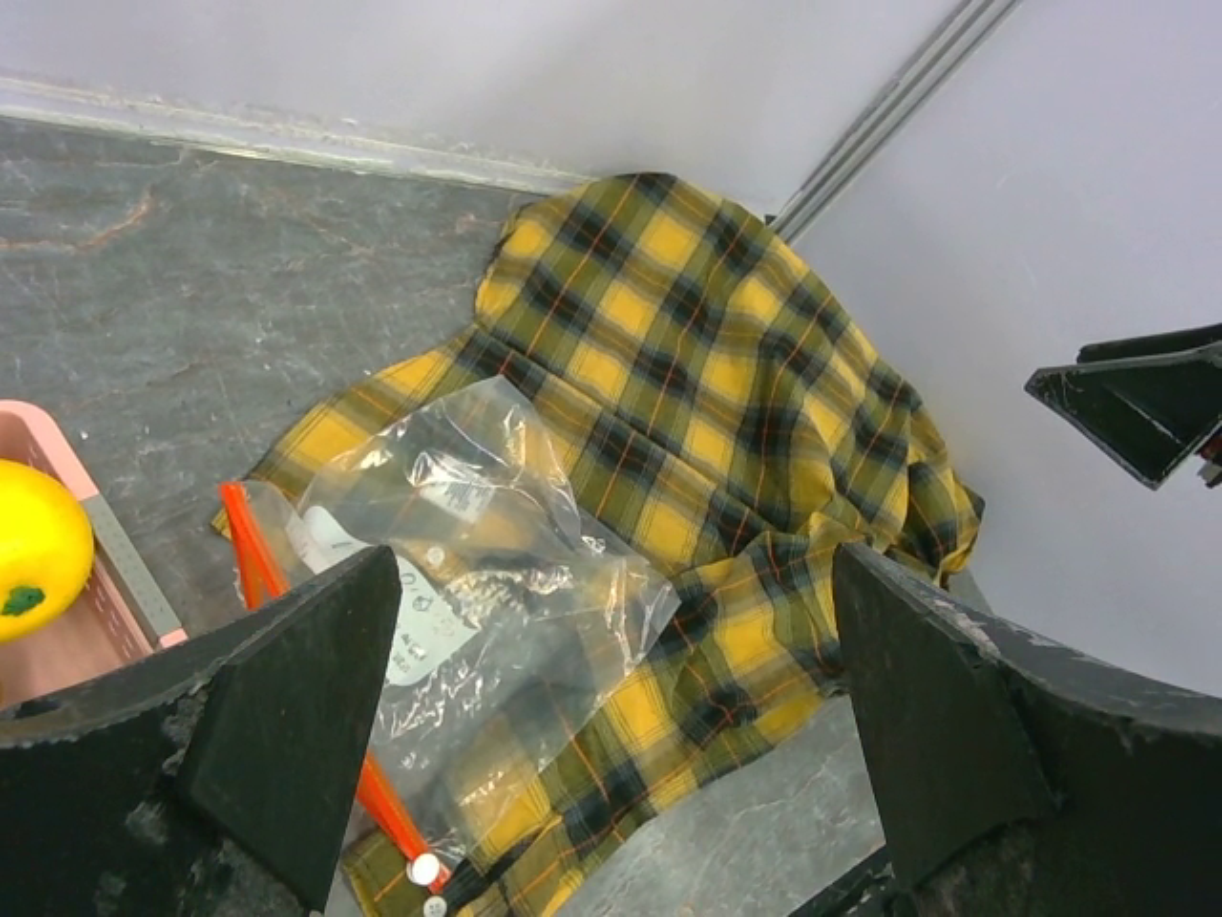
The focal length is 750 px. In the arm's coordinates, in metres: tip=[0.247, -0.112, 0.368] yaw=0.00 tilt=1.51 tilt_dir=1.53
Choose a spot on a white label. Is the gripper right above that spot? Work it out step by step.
White label: pixel (464, 497)
Going straight down, the gripper lands at: (301, 825)
Offset right in the image ≈ 0.067 m
Offset up in the image ≈ 0.232 m
Image right, in the arm's axes = (cos(yaw), sin(yaw)) = (cos(0.00), sin(0.00)) = (1.000, 0.000)
Image up, in the arm's axes = (-sin(yaw), cos(yaw)) = (0.000, 1.000)
Move = offset right × image right + offset up × image up = 0.067 × (1.000, 0.000) + 0.232 × (0.000, 1.000) = (0.067, 0.232) m
Goal = tip + move = (0.247, -0.112) + (0.067, 0.232) = (0.314, 0.120) m
Length of the move = √(0.067² + 0.232²) = 0.241 m
Lined up (within 0.02 m)? 0.241 ≥ 0.02, so no
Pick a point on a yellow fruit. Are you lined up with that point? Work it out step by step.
Yellow fruit: pixel (44, 524)
Going straight down, the gripper lands at: (301, 825)
Offset right in the image ≈ -0.145 m
Offset up in the image ≈ 0.090 m
Image right, in the arm's axes = (cos(yaw), sin(yaw)) = (cos(0.00), sin(0.00)) = (1.000, 0.000)
Image up, in the arm's axes = (-sin(yaw), cos(yaw)) = (0.000, 1.000)
Move = offset right × image right + offset up × image up = -0.145 × (1.000, 0.000) + 0.090 × (0.000, 1.000) = (-0.145, 0.090) m
Goal = tip + move = (0.247, -0.112) + (-0.145, 0.090) = (0.102, -0.022) m
Length of the move = √((-0.145)² + 0.090²) = 0.171 m
Lined up (within 0.02 m)? 0.171 ≥ 0.02, so no
